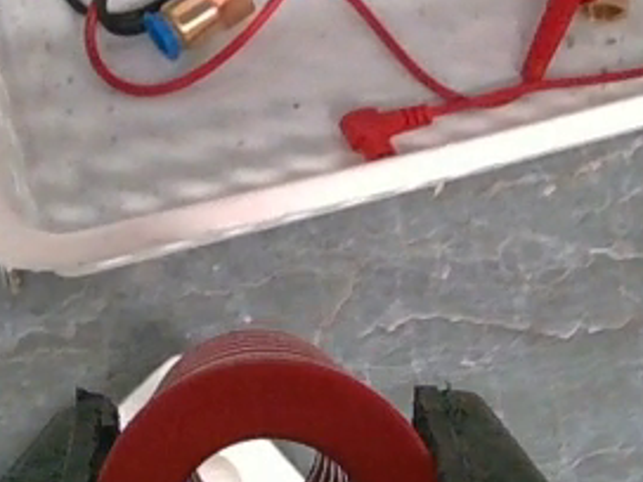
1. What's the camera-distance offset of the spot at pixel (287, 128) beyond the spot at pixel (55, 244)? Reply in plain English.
3.9 in more distance.
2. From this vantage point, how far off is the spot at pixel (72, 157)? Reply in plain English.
Somewhere near 9.5 in.
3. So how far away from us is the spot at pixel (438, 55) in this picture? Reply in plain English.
Close to 10.5 in.
